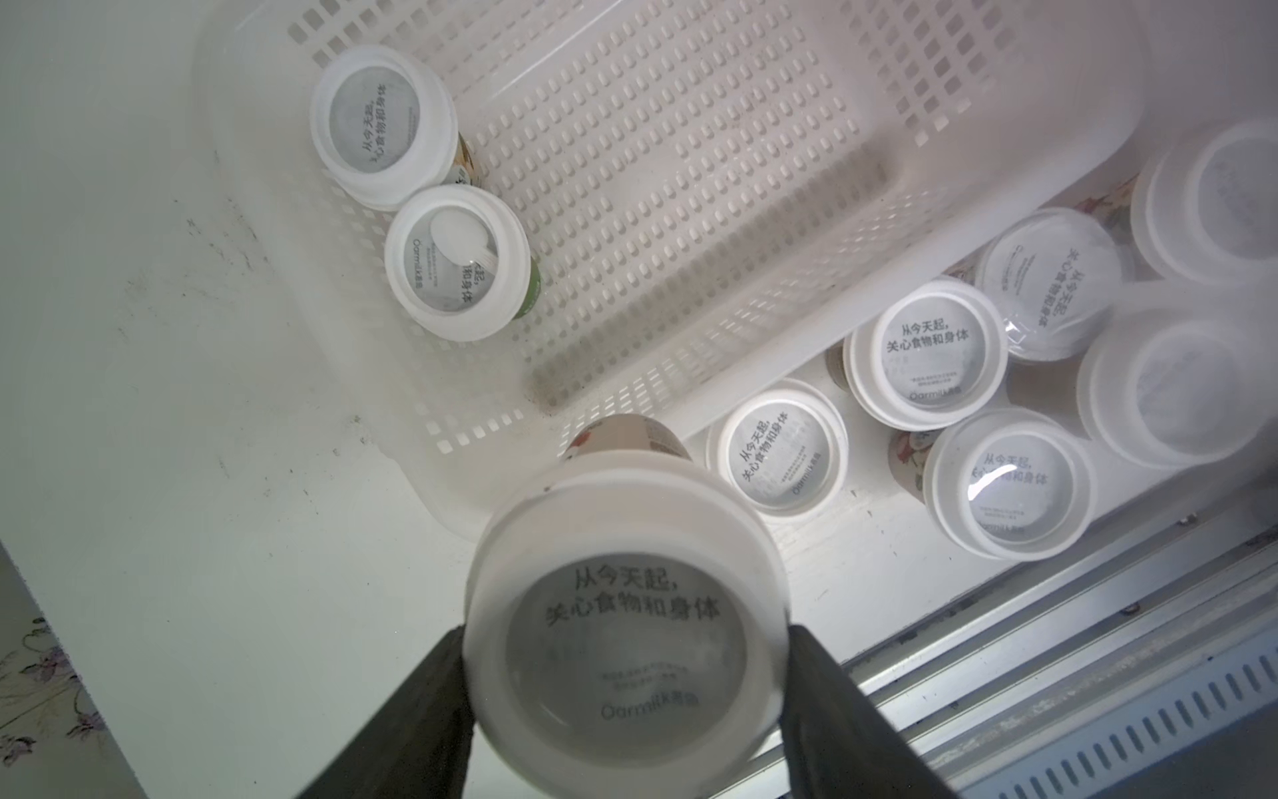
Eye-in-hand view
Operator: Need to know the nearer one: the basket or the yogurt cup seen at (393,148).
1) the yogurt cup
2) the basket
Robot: 1
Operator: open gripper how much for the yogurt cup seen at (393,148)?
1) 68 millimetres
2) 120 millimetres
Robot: 1
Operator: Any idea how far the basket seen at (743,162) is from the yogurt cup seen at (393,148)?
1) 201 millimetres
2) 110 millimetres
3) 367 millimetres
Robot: 1
